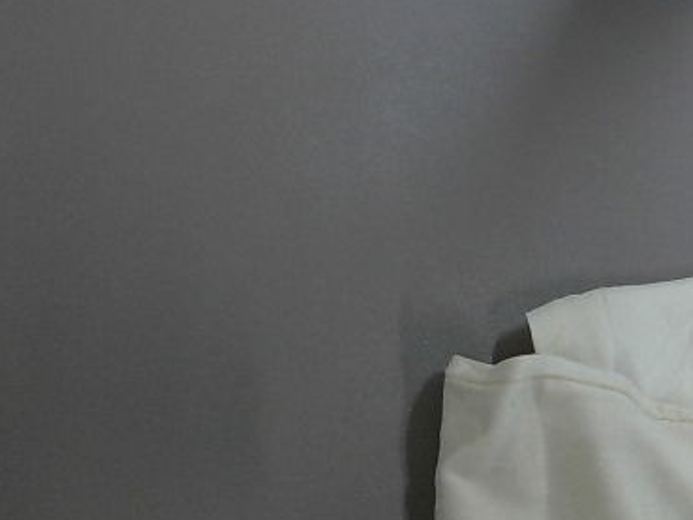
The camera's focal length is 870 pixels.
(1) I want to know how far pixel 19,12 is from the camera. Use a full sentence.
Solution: The distance between the camera and pixel 19,12 comes out to 28.4 cm.
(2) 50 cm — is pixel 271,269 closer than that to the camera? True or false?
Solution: True
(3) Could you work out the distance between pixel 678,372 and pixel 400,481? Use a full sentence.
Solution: The vector from pixel 678,372 to pixel 400,481 has a length of 10.4 cm.
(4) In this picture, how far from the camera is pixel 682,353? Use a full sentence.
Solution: Seen from the camera, pixel 682,353 lies at a depth of 29.5 cm.
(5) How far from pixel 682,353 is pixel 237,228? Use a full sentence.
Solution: The direct distance between pixel 237,228 and pixel 682,353 works out to 15.6 cm.
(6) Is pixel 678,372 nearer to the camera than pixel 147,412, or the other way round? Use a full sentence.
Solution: Between pixel 147,412 and pixel 678,372, the lens is nearest to pixel 147,412.
